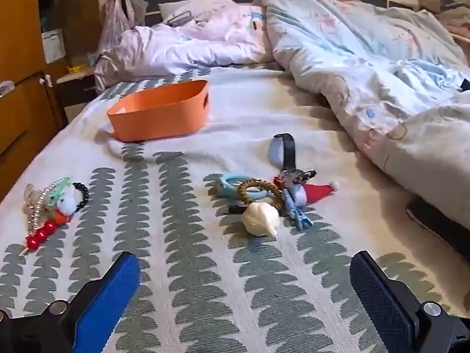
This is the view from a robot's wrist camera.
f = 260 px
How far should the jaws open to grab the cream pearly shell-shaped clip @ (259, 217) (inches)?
1.4 inches
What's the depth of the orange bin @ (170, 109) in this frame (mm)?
419 millimetres
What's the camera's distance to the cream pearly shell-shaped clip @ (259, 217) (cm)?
23.6 centimetres
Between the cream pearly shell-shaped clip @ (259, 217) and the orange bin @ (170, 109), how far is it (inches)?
10.9 inches
